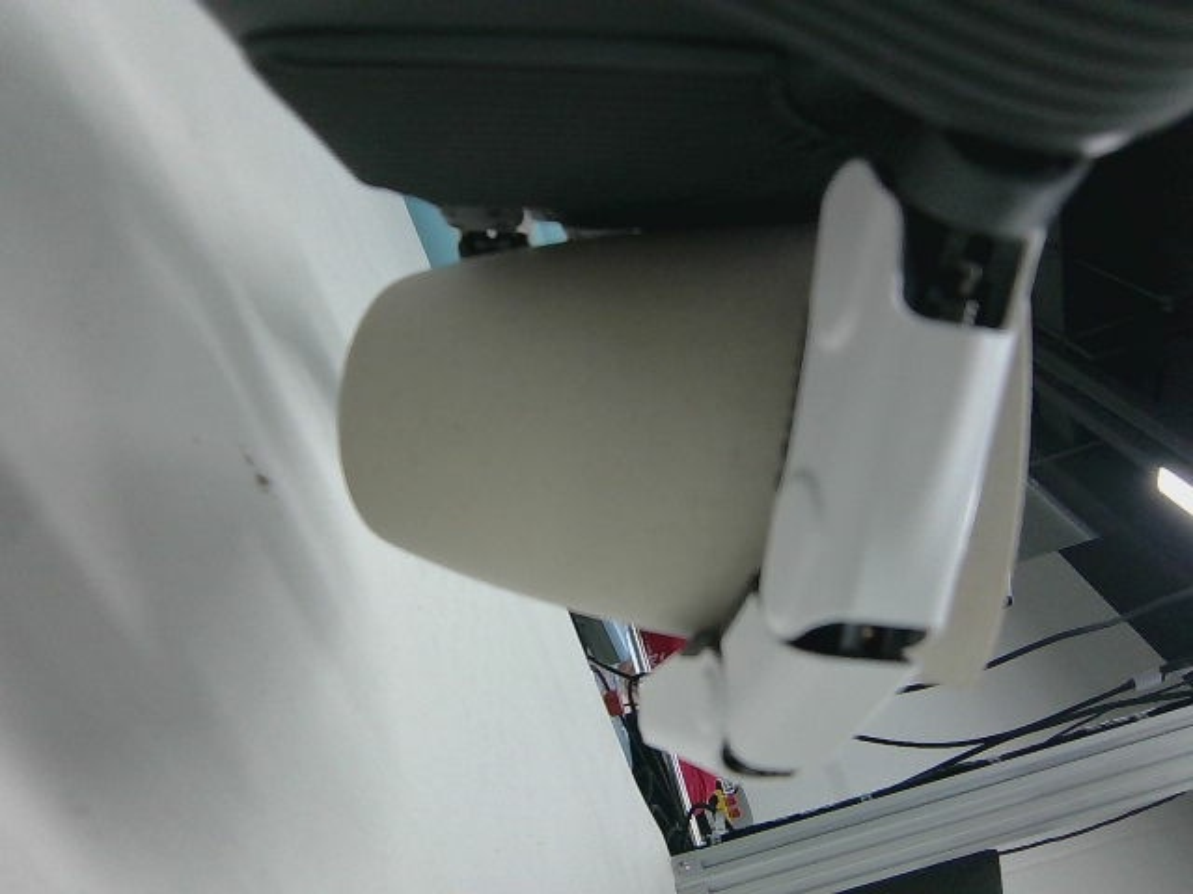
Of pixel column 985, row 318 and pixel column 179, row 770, pixel column 985, row 318 is higher.
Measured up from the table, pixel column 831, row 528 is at 10 centimeters.
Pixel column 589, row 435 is 8 centimeters above the table.
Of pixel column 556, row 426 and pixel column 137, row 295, pixel column 137, row 295 is lower.
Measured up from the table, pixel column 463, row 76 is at 8 centimeters.
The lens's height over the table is 9 centimeters.
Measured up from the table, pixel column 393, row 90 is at 8 centimeters.
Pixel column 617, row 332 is 9 centimeters above the table.
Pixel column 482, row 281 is 7 centimeters above the table.
